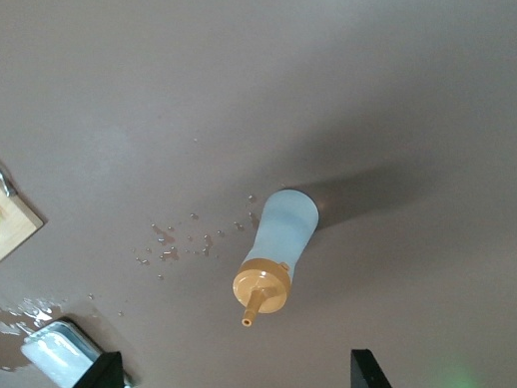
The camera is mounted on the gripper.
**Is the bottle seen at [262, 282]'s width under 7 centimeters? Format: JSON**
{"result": true}

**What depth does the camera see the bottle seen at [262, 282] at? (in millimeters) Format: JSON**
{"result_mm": 357}

